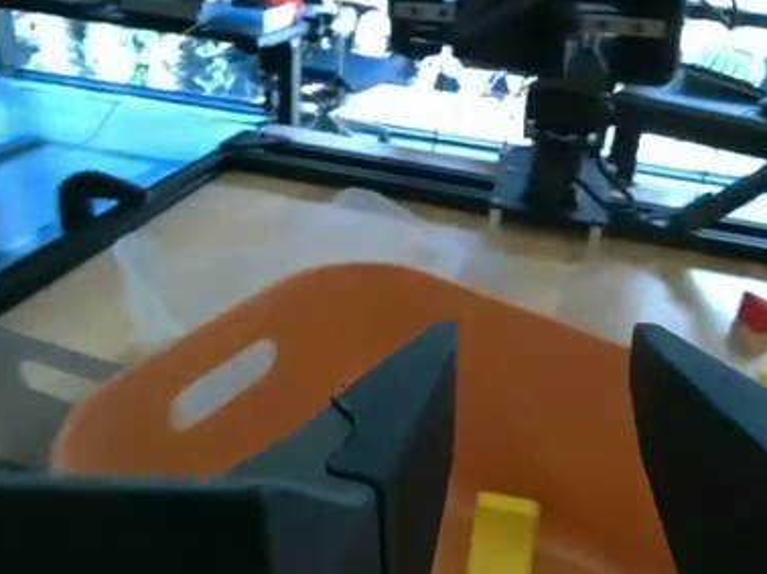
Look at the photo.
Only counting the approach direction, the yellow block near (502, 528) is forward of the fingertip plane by 6.1 inches.
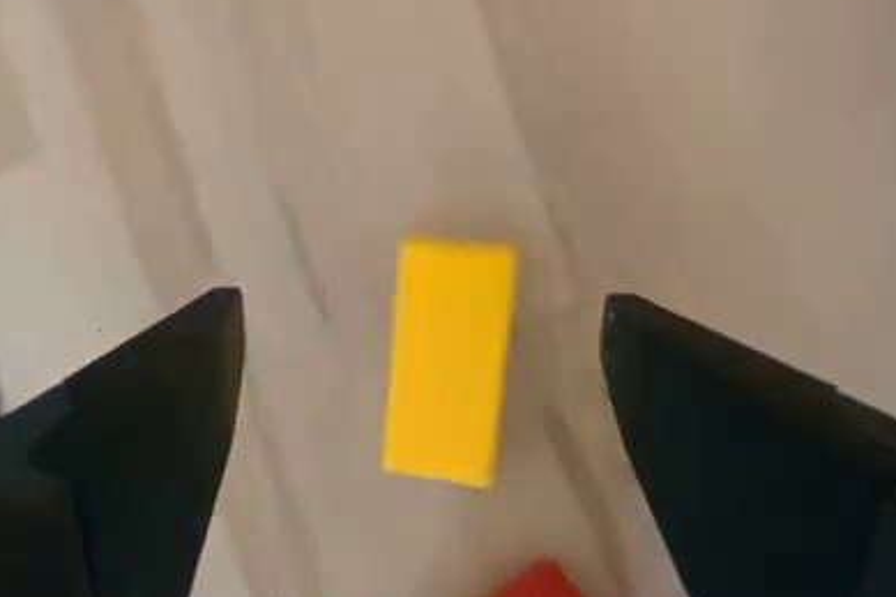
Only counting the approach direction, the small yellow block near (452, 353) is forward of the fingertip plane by 2.7 inches.
